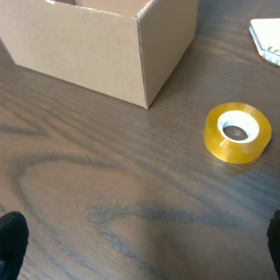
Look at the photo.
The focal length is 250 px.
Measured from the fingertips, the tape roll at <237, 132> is 173 millimeters away.
